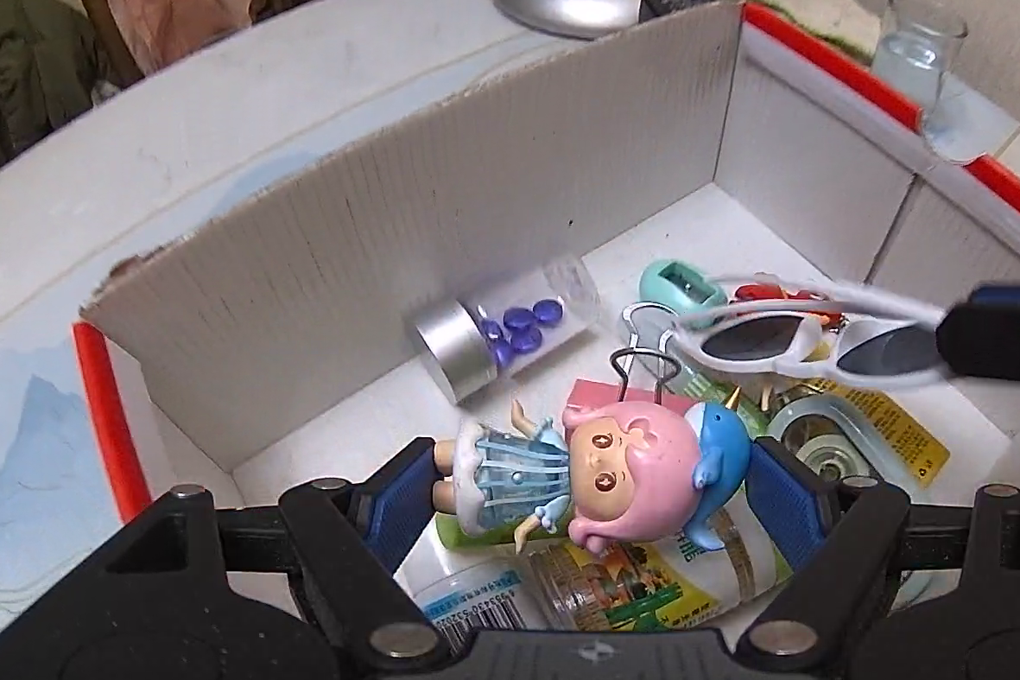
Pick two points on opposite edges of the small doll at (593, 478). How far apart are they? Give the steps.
True span ≈ 6.0 cm
Edge pixels: (445, 478), (722, 478)
Span in the image = 722 - 445 = 277 px
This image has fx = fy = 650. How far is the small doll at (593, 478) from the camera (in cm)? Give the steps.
Depth = focal length · true span / span in the image = 650 · 6.0 / 277 = 14.1 cm
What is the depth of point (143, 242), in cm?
30.2
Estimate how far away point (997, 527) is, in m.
0.07
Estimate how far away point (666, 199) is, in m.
0.32
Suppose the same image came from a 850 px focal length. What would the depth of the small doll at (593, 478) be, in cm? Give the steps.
Depth = focal length · true span / span in the image = 850 · 6.0 / 277 = 18.4 cm
